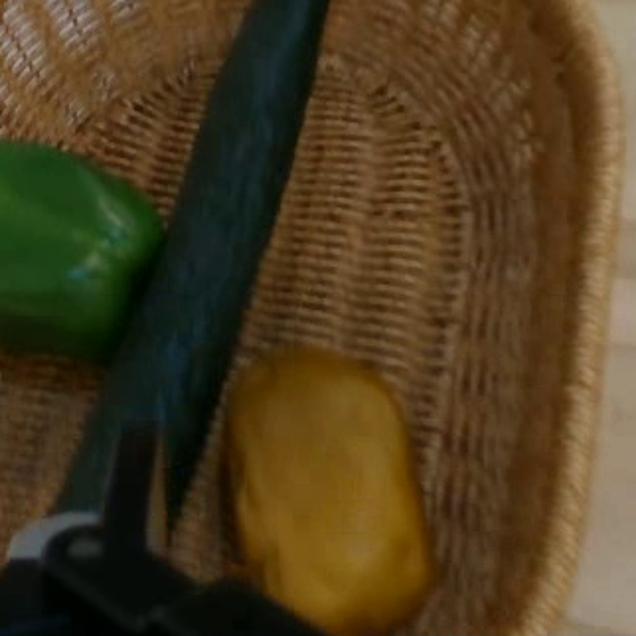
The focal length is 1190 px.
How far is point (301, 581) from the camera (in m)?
0.34
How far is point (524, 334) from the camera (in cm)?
39.6
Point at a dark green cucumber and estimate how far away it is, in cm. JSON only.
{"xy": [166, 374], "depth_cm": 38.4}
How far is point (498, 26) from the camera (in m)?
0.44
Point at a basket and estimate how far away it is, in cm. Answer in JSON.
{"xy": [443, 247], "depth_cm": 43.4}
